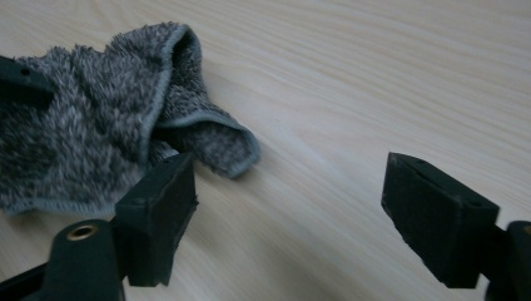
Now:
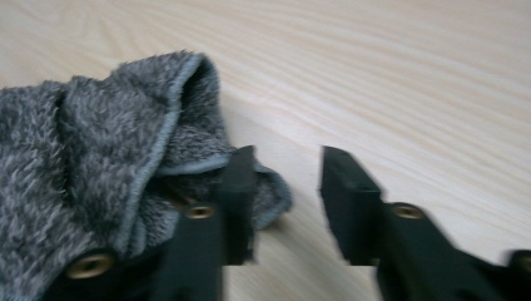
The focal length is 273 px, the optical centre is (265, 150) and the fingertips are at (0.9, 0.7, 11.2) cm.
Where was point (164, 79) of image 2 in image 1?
[156, 42]
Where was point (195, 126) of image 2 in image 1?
[182, 87]
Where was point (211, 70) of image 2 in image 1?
[193, 41]
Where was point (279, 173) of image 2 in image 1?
[250, 130]
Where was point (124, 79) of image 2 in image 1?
[120, 46]
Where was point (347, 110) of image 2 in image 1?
[310, 68]
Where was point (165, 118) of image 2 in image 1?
[160, 75]
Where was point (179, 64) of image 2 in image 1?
[168, 31]
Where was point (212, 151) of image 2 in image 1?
[196, 107]
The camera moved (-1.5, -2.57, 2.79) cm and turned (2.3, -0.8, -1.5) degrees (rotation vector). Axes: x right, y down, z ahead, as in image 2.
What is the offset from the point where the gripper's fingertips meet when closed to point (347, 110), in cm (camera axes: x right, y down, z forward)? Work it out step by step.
In image 1: (310, 68)
Lens distortion: small
Without the rotation = (310, 68) rotated by (-2.3, 0.8, 1.5) degrees = (315, 81)
Disparity in x = 315 - 347 = -32 px
Pixels from centre = 315 - 265 = 50 px
Depth = (focal length * move right - pixels from centre * move ahead) / disparity = (273 * (-1.5) - 50 * 2.79) / (-32) = (-409.5 - 139.5) / (-32) = -549 / (-32) = 17.2 cm
Right of the camera = (x - centre x) * depth / focal length = (347 - 265) * 17.2 / 273 = 5.2 cm
Down from the camera = (y - centre y) * depth / focal length = (110 - 150) * 17.2 / 273 = -2.5 cm
Offset = (right, down, depth) - fingertips = (5.2, -2.5, 17.2) - (0.9, 0.7, 11.2) = (4.3, -3.2, 6.0) cm
Between the fingers? no
